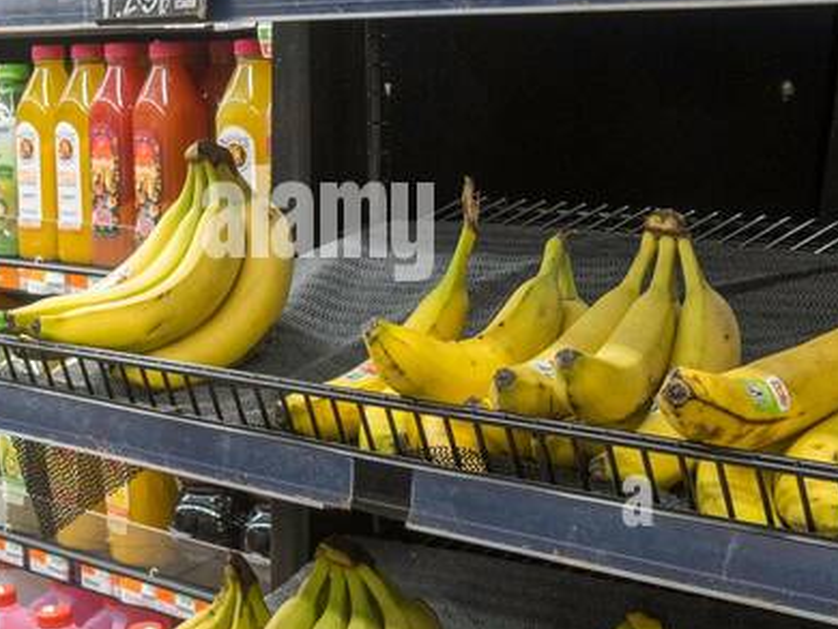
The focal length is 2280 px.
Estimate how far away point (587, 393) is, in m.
1.166
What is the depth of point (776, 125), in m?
1.515
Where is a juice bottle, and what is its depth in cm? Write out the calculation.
Location: (114, 153)
Opposite edges: (106, 269), (121, 46)
Apparent span = sqrt((121 - 106)^2 + (269 - 46)^2) = 224 px
Actual span: about 20.5 cm
Distance = focal length * actual span / apparent span = 2280 * 20.5 / 224 = 208.7 cm
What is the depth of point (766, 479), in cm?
109.3
